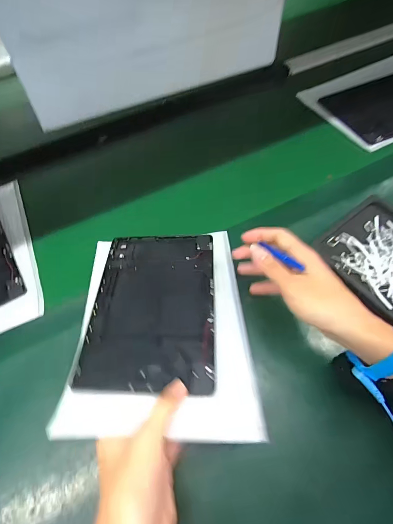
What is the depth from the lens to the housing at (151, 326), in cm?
39.6
